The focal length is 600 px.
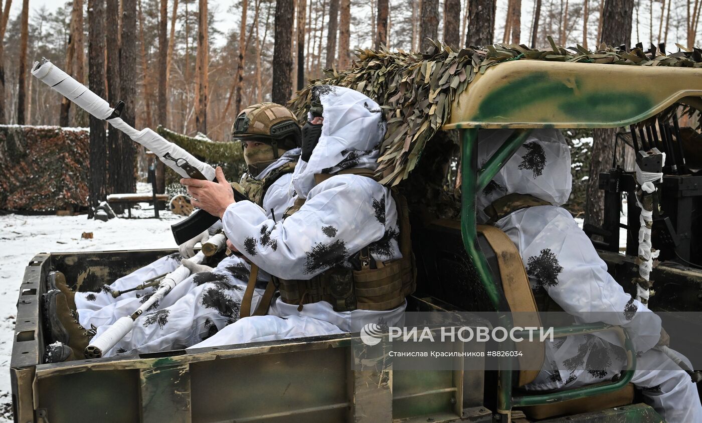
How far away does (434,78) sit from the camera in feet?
8.07

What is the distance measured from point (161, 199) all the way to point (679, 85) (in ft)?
37.2

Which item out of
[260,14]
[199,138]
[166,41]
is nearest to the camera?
[199,138]

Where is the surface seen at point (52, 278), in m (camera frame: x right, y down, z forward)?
(-1.65, 0.37, 3.33)

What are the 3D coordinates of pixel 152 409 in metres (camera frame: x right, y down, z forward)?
(-0.66, 0.66, 2.00)

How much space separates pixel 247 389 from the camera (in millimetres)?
2162

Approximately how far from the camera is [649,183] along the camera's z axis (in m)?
2.70

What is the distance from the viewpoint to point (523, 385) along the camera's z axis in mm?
2533

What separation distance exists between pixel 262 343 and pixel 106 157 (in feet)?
41.7

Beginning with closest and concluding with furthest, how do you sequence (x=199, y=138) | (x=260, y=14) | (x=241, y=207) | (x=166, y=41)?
(x=241, y=207) → (x=199, y=138) → (x=166, y=41) → (x=260, y=14)

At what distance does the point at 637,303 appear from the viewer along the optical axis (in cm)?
261

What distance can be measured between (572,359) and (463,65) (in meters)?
1.38

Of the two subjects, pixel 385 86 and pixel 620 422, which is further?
pixel 385 86

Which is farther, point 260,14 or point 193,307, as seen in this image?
point 260,14

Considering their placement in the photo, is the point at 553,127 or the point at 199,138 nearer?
the point at 553,127

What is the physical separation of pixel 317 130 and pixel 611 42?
6.62m

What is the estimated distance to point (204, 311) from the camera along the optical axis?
3.16 m

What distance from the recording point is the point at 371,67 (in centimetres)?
360

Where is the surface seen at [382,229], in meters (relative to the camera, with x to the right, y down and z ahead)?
(0.15, 0.08, 2.75)

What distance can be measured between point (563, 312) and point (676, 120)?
4.88 ft

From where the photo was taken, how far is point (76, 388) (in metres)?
1.97

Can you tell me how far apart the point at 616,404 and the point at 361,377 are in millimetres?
1342

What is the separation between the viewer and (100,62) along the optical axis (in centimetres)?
1342
